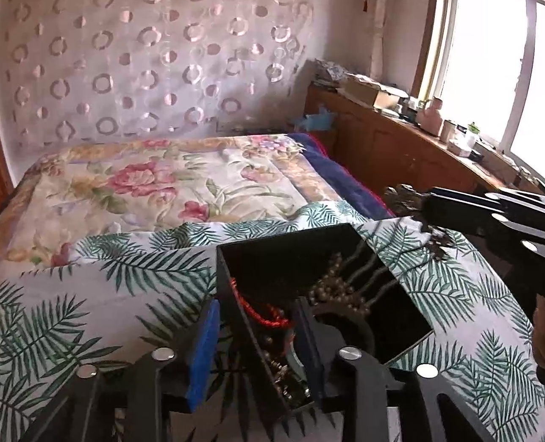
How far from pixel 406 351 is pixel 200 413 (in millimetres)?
145

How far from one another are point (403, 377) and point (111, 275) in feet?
0.80

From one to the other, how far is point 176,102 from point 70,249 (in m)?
1.52

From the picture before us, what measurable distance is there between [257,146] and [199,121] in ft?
2.80

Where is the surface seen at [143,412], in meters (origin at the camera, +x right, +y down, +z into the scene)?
(-0.032, 0.048, 0.046)

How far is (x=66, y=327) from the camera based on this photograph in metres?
0.16

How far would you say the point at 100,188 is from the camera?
30.71 inches

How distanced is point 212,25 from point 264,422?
1997 millimetres

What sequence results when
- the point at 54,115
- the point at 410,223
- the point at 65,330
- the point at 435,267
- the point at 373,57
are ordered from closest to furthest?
the point at 65,330
the point at 435,267
the point at 410,223
the point at 54,115
the point at 373,57

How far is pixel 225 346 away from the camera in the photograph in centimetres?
18.2

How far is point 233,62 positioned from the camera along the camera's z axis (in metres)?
1.64

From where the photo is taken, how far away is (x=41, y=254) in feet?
1.55

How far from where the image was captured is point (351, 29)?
174.8 centimetres

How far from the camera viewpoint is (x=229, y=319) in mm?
188

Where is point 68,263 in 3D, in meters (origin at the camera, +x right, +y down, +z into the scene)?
(-0.453, 0.087, 0.445)

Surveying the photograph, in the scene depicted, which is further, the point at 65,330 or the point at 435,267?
the point at 435,267

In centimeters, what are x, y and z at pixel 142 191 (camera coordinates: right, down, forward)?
(-43.8, -10.8, 80.5)

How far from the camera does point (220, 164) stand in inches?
41.28

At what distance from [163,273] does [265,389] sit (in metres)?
0.15

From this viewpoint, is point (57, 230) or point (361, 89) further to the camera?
point (361, 89)

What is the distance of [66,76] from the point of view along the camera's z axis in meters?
1.13

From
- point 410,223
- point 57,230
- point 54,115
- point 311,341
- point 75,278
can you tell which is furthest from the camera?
point 54,115

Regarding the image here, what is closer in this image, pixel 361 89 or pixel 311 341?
pixel 311 341
